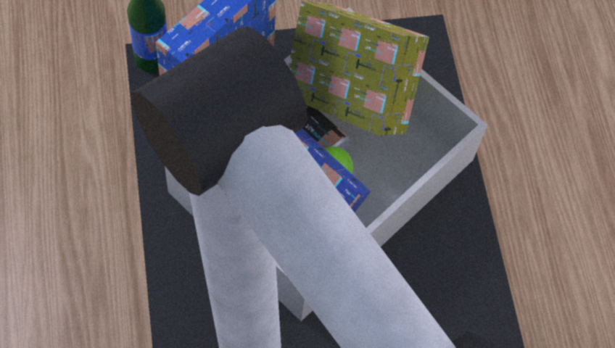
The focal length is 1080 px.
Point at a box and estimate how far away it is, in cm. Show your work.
Position in the image: (357, 67)
Edges: (336, 117), (370, 17)
Apparent size = √((370 − 336)² + (117 − 17)²) = 106 px
Actual size ≈ 15.9 cm
Depth = focal length × actual size / apparent size = 1080 × 15.9 / 106 = 162.0 cm
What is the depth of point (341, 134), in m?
1.715
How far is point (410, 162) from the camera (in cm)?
177.4
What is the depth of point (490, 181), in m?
2.746
